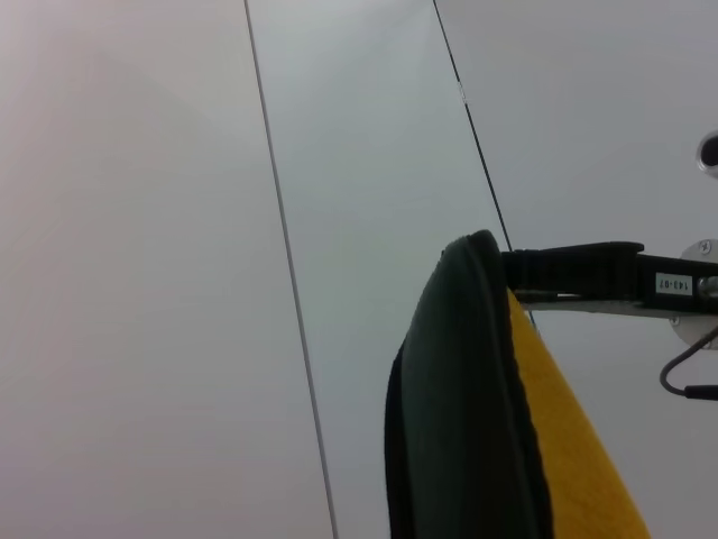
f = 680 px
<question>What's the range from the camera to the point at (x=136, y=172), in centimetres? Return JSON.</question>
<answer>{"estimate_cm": 61.9}</answer>
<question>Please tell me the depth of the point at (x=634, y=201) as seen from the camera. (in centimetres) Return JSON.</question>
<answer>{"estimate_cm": 83.8}</answer>
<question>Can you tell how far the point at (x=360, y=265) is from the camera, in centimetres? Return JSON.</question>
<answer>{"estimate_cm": 75.3}</answer>
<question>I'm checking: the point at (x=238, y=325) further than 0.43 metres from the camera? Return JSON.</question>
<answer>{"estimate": true}</answer>
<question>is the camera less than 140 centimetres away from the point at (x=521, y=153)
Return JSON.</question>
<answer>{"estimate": true}</answer>
